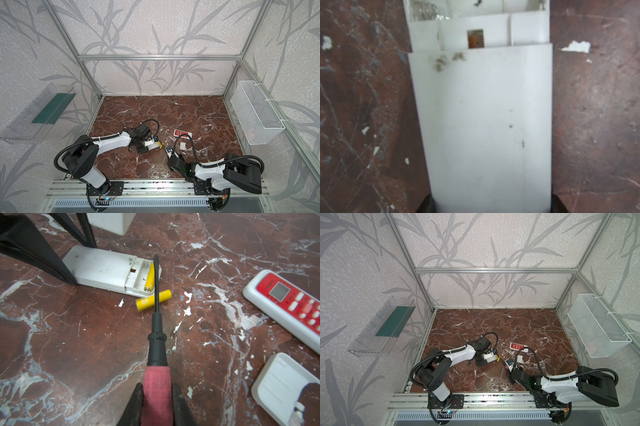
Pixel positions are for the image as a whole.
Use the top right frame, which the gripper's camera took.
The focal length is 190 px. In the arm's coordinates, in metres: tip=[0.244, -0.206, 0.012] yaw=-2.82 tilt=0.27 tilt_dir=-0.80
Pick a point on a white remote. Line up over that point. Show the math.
White remote: pixel (481, 119)
Spot straight below the gripper: (495, 208)
Error right in the image ≈ -0.003 m
Error up in the image ≈ 0.047 m
Image right, in the arm's axes = (cos(yaw), sin(yaw)) = (cos(-2.82), sin(-2.82)) = (-0.949, -0.316)
Image up, in the arm's axes = (-sin(yaw), cos(yaw)) = (0.316, -0.949)
Move = error right × image right + error up × image up = -0.003 × (-0.949, -0.316) + 0.047 × (0.316, -0.949) = (0.018, -0.044) m
Target = tip + move = (0.244, -0.206) + (0.018, -0.044) = (0.262, -0.250) m
Length of the move = √(0.018² + (-0.044)²) = 0.048 m
Already lined up (within 0.02 m)? 0.048 ≥ 0.02, so no
